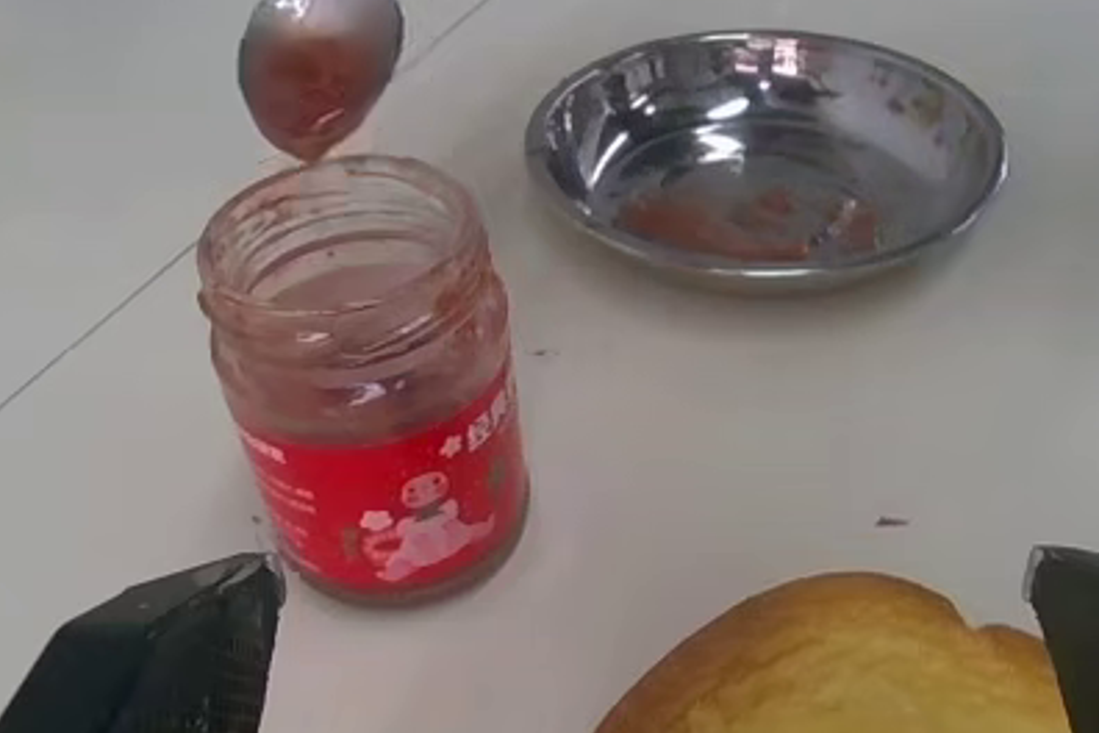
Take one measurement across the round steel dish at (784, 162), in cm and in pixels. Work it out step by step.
True size ≈ 13.9 cm
Opposite edges: (528, 162), (1006, 162)
Size in pixels = 1006 - 528 = 478 px
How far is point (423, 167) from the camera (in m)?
0.213
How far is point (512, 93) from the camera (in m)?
0.402
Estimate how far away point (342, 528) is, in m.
0.221
